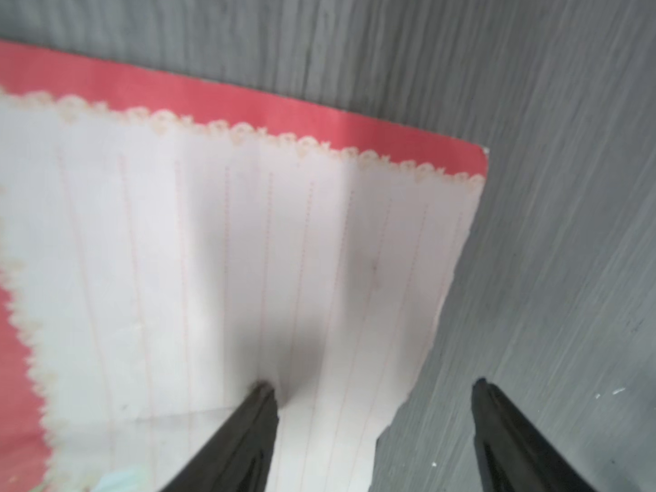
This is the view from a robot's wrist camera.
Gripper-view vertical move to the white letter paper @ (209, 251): up
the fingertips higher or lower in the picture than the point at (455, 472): higher
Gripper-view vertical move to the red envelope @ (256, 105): up
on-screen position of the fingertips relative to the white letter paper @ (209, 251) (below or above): below
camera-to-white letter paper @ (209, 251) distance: 6.7 centimeters
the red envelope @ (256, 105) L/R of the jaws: left
